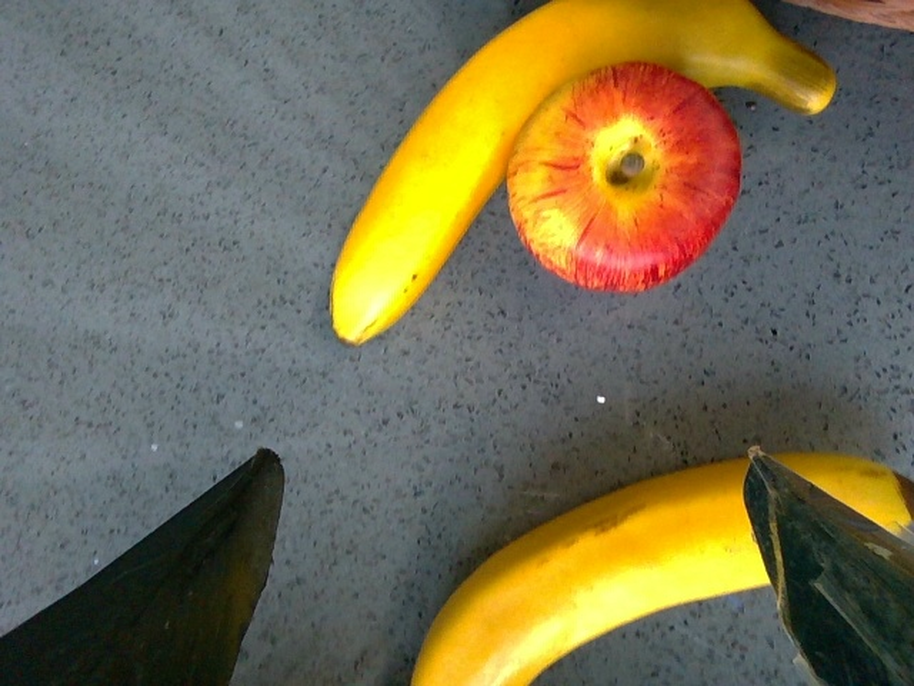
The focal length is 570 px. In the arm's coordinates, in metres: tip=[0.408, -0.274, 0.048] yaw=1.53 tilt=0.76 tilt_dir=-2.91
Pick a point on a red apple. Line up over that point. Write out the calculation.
Red apple: at (626, 163)
Going straight down, the gripper lands at: (552, 472)
Gap right in the picture ~ 0.026 m
Gap up in the picture ~ 0.088 m
Picture right, in the arm's axes = (cos(yaw), sin(yaw)) = (cos(1.53), sin(1.53)) = (0.041, 0.999)
Picture up, in the arm's axes = (-sin(yaw), cos(yaw)) = (-0.999, 0.041)
Move = gap right * picture right + gap up * picture up = 0.026 * (0.041, 0.999) + 0.088 * (-0.999, 0.041) = (-0.087, 0.030) m
Goal = tip + move = (0.408, -0.274) + (-0.087, 0.030) = (0.321, -0.244) m
Length of the move = sqrt((-0.087)**2 + 0.030**2) = 0.092 m
Lined up before the move (within 0.02 m)? 0.092 >= 0.02, so no
